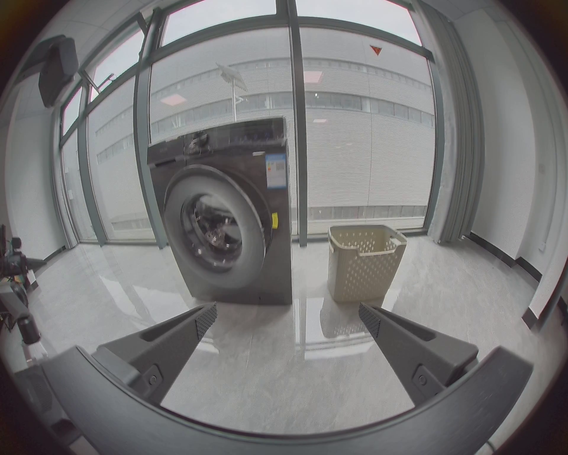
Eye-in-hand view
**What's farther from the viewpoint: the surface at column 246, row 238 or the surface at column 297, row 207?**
The surface at column 297, row 207

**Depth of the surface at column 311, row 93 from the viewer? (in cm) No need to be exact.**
92 centimeters

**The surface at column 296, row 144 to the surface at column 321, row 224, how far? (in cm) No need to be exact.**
71 centimeters

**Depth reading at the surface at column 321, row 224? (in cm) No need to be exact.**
136 centimeters

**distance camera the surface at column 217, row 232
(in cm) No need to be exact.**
63 centimeters

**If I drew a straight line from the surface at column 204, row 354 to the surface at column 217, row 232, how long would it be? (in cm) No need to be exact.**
54 centimeters

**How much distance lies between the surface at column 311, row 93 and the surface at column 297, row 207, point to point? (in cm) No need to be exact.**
92 centimeters

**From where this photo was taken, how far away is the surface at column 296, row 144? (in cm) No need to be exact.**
103 centimeters

